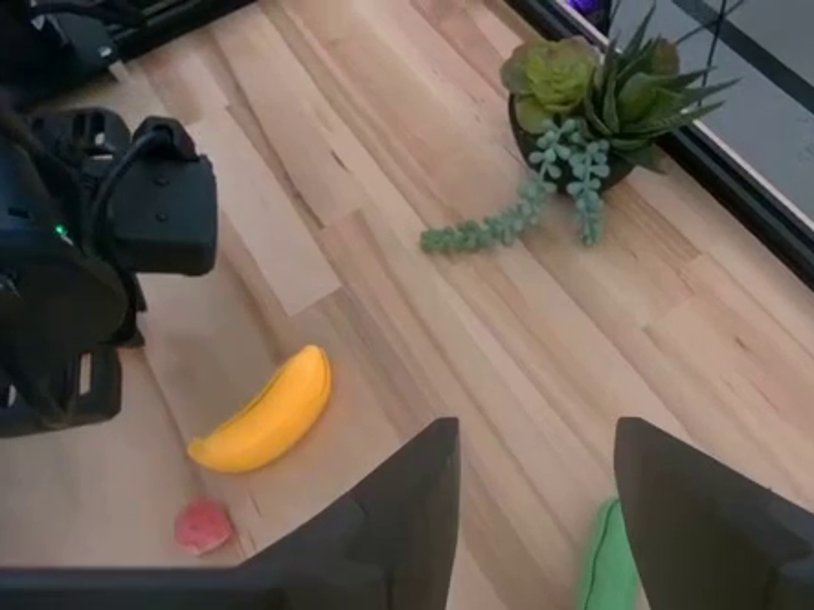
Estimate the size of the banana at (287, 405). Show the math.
True span ≈ 8.7 cm
Opposite edges: (211, 470), (330, 369)
Span in the image = √((330 − 211)² + (470 − 369)²) = 156 px
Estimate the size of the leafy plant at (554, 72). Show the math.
True span ≈ 5.9 cm
Opposite edges: (515, 100), (591, 46)
Span in the image = √((591 − 515)² + (100 − 46)²) = 93 px
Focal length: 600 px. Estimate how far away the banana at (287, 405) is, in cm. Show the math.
Distance from the camera = focal length × true span / span in the image = 600 × 8.7 / 156 = 33.5 cm
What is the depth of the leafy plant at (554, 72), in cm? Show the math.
Distance from the camera = focal length × true span / span in the image = 600 × 5.9 / 93 = 38.1 cm
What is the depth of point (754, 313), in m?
0.387
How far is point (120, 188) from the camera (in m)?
0.262
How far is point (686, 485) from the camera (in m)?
0.077
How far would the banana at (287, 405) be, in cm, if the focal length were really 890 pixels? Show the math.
Distance from the camera = focal length × true span / span in the image = 890 × 8.7 / 156 = 49.6 cm
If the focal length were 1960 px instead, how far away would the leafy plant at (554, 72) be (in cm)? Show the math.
Distance from the camera = focal length × true span / span in the image = 1960 × 5.9 / 93 = 124.3 cm
